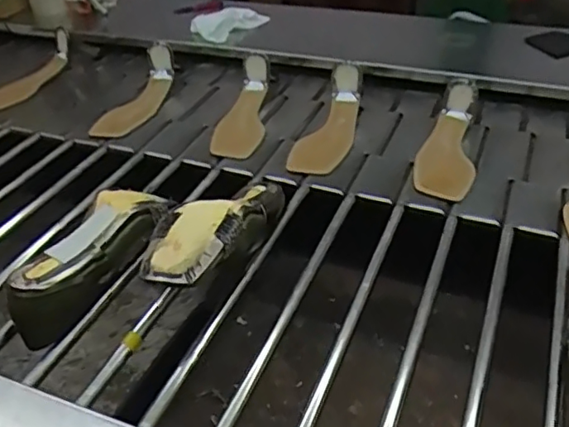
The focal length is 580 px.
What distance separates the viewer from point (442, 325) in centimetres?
79.2

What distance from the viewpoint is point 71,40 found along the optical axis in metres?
1.032

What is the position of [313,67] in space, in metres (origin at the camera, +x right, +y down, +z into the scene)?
(0.051, -0.252, 0.997)

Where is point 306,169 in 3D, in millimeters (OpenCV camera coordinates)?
(29, -59, 770)

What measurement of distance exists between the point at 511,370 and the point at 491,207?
191 mm

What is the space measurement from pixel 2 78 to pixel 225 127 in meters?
0.467

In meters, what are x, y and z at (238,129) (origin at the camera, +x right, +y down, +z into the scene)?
(-0.068, -0.124, 0.853)

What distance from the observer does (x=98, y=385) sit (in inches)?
21.06

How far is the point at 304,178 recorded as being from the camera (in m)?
0.757

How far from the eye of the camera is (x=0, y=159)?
0.831 m

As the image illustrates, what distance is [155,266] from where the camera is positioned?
0.547 meters

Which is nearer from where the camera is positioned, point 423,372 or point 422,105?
point 423,372

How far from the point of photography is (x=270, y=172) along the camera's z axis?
0.777m

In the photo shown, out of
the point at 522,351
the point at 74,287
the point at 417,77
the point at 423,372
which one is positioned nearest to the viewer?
the point at 74,287

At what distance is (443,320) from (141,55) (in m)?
0.712

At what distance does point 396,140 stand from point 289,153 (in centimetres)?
15.7

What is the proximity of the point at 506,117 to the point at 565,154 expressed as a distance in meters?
0.114

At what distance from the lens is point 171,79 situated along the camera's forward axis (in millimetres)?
981

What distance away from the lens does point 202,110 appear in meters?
0.913

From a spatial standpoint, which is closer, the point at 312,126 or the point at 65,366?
the point at 65,366

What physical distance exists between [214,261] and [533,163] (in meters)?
0.463

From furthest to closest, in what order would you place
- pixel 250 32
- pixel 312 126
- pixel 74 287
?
pixel 250 32
pixel 312 126
pixel 74 287

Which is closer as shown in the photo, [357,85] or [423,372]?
[423,372]
